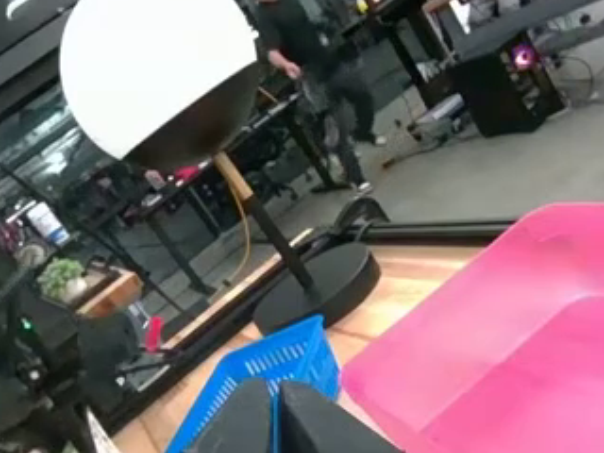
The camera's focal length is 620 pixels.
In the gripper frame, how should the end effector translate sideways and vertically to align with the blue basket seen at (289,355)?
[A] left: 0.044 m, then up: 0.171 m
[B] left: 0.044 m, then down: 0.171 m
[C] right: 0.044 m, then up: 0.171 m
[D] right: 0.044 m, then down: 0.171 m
[D]

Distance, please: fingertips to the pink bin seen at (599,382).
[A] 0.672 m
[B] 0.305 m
[B]

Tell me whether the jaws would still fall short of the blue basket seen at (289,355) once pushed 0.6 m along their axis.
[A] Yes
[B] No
[B]

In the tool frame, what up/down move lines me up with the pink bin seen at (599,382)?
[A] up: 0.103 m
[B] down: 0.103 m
[B]

